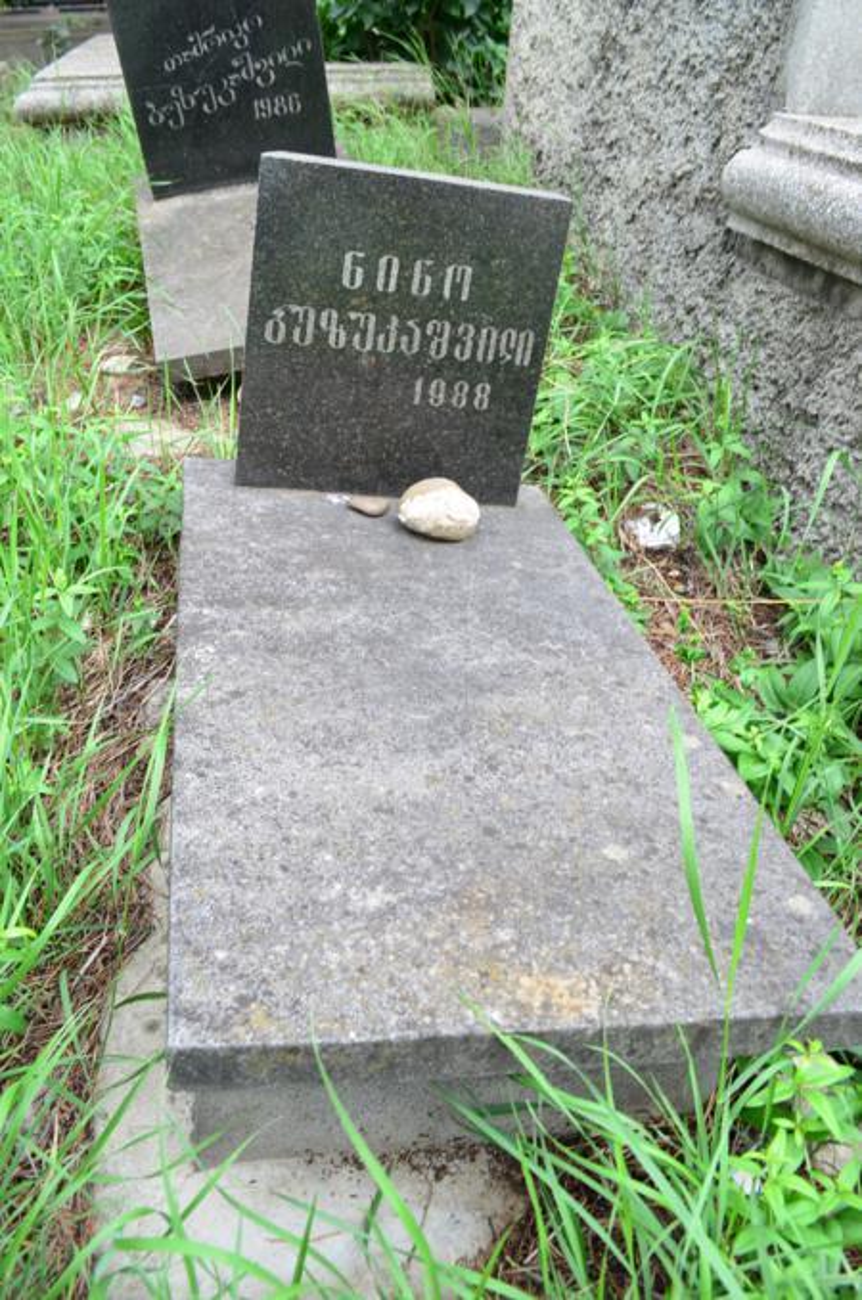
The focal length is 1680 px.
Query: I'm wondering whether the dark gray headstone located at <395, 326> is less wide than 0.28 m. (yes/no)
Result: No
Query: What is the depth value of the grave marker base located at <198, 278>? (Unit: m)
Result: The depth of the grave marker base located at <198, 278> is 3.22 m.
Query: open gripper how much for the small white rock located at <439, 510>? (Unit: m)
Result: The small white rock located at <439, 510> is approximately 0.11 m in width.
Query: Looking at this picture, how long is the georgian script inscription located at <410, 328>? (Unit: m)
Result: The physical length of the georgian script inscription located at <410, 328> comes to roughly 0.36 m.
